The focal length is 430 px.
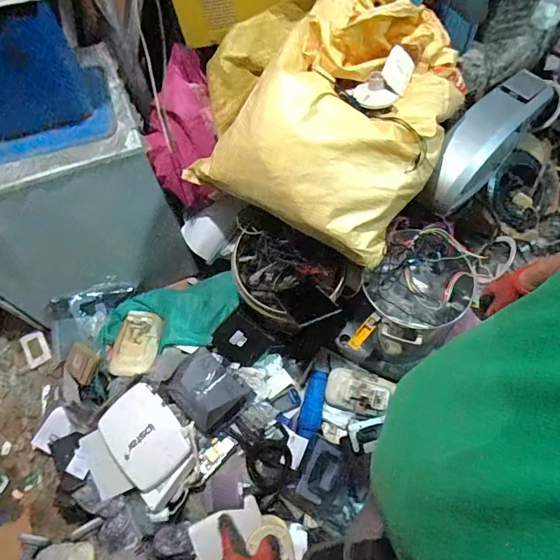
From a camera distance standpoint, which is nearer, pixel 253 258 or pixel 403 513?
pixel 403 513

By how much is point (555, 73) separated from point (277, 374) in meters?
1.416

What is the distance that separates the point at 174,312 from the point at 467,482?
1.134m

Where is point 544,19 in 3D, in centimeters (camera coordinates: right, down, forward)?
(83.6, -81.7, 131.8)

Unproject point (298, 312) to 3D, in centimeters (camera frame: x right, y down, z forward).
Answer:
(5.8, 9.4, 121.2)

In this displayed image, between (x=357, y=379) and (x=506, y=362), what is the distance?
101.2cm

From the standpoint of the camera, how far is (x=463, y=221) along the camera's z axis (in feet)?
4.593

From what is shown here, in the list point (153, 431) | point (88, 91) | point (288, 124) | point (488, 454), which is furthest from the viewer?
point (153, 431)

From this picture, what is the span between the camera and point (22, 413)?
4.516 feet

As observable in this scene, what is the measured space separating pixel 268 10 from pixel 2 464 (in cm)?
145.2

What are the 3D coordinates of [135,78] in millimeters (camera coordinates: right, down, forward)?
(-366, -514, 1152)

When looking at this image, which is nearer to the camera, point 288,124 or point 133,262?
point 288,124

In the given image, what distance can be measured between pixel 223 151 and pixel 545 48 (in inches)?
46.69

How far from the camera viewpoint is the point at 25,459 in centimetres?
131.4

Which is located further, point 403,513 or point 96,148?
point 96,148

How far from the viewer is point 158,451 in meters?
1.102

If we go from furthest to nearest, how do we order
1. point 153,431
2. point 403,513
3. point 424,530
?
point 153,431
point 403,513
point 424,530

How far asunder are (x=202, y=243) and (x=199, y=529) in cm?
78.4

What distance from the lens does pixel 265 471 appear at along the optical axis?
1.163m

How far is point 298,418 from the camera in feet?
4.113

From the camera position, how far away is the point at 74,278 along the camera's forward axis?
1342 mm

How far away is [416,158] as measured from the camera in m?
0.968

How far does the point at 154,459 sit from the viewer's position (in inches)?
43.42
